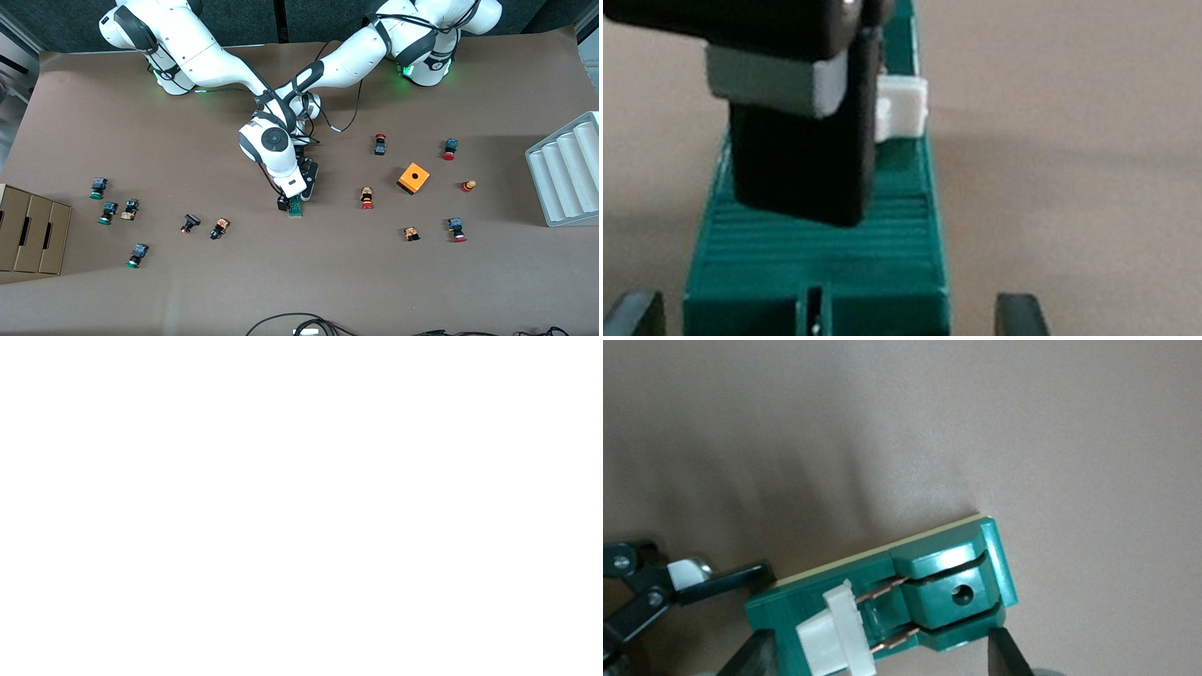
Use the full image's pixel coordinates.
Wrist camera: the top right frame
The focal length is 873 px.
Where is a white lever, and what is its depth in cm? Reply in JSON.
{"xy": [897, 104], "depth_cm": 17.0}
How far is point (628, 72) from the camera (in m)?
0.286
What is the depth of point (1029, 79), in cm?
28.2
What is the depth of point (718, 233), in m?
0.153
